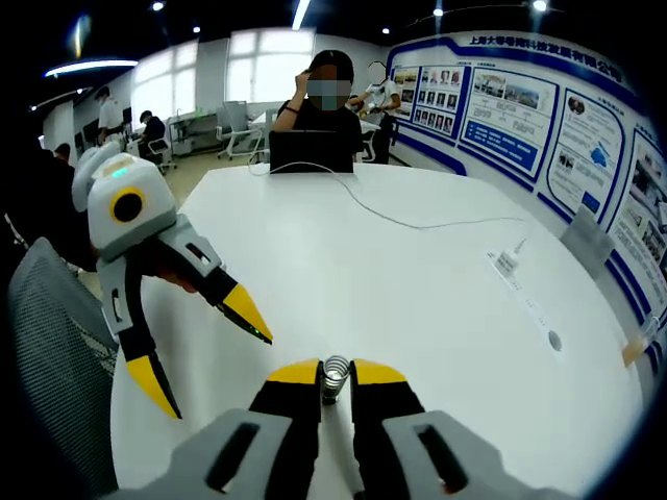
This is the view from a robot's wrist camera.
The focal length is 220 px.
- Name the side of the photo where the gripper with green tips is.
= Its tips are yellow, not green; it's on the left.
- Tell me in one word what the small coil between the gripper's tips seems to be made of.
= Metal
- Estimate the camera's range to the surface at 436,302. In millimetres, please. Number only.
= 253
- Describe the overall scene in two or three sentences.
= A wide-angle view shows a large white table in a bright indoor room, with one gripper holding a small coiled object at the bottom and another gripper on the left. Someone sits behind a dark laptop at the far side of the table, and other people are in the background. Blue and white display panels line the wall on the right.
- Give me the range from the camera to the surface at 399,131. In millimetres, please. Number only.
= 3411
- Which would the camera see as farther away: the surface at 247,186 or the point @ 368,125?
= point @ 368,125
